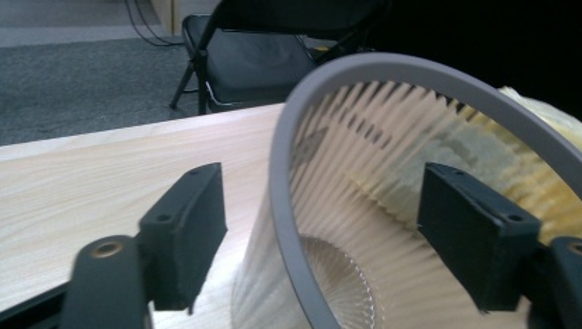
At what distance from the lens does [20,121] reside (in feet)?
3.40

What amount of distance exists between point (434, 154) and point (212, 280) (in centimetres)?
25.2

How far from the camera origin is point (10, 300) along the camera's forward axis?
0.876 feet

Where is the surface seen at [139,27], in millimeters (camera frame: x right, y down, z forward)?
(-728, -660, 1454)

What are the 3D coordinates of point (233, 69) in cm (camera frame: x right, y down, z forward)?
(-16.2, -26.8, 85.7)

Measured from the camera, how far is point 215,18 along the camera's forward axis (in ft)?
2.02

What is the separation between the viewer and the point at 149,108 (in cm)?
121.5

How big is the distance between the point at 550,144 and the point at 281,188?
18.2 centimetres

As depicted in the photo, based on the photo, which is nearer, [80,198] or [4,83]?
[80,198]

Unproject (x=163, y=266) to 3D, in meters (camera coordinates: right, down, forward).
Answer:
(-0.028, 0.023, 0.067)

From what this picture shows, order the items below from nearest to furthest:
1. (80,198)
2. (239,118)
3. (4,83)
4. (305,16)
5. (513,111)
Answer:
(513,111) < (80,198) < (239,118) < (305,16) < (4,83)

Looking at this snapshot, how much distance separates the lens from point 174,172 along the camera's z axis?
0.38 metres

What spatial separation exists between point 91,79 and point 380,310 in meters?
1.36

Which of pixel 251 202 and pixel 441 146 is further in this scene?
pixel 251 202

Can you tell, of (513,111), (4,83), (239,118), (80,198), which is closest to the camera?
(513,111)

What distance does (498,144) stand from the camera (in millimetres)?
202

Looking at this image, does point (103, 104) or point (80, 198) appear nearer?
point (80, 198)

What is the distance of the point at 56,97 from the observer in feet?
3.70

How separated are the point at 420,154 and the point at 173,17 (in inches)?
59.57

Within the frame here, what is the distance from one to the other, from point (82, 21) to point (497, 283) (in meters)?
1.77

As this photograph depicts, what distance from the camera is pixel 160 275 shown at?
0.222 feet

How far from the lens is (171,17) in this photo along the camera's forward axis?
140.9 centimetres

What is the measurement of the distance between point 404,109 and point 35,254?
0.35 m
